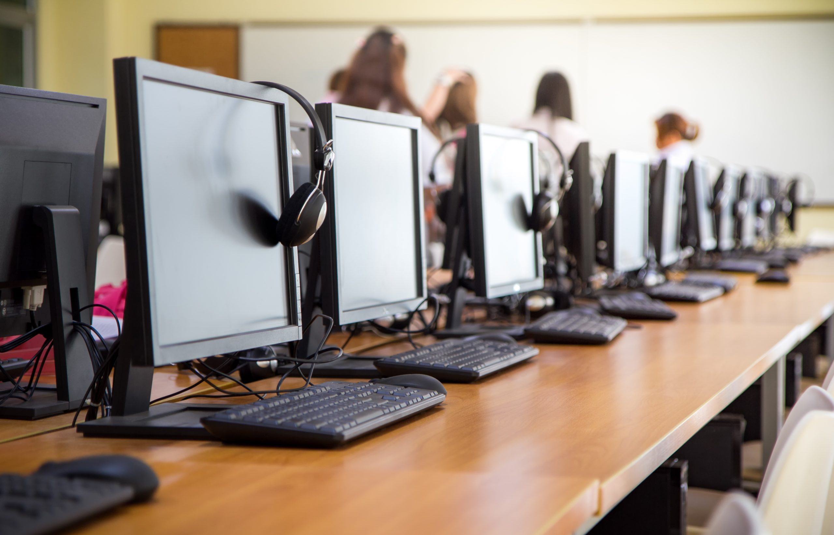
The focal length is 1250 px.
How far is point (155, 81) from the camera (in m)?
1.386
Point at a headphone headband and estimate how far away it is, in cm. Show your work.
Pixel: (317, 128)
Edge pixels: (282, 83), (330, 167)
Size in pixels = √((330 − 282)² + (167 − 83)²) = 97 px
True size ≈ 12.5 cm
Distance from the camera = focal length × true size / size in pixels = 1250 × 12.5 / 97 = 161.1 cm
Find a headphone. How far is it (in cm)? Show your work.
Pixel: (306, 193)
Edge pixels: (301, 243), (306, 100)
Size in pixels = √((306 − 301)² + (243 − 100)²) = 143 px
True size ≈ 17.8 cm
Distance from the camera = focal length × true size / size in pixels = 1250 × 17.8 / 143 = 155.6 cm
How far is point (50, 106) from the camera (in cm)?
167.0
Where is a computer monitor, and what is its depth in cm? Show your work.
Pixel: (199, 231)
Edge pixels: (179, 434), (209, 74)
Size in pixels = √((209 − 179)² + (434 − 74)²) = 361 px
True size ≈ 41.9 cm
Distance from the camera = focal length × true size / size in pixels = 1250 × 41.9 / 361 = 145.1 cm
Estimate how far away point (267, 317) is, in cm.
156.1
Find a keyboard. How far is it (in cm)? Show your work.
Pixel: (320, 414)
Edge pixels: (207, 429), (445, 398)
Size in pixels = √((445 − 207)² + (429 − 398)²) = 240 px
True size ≈ 27.4 cm
Distance from the camera = focal length × true size / size in pixels = 1250 × 27.4 / 240 = 142.7 cm
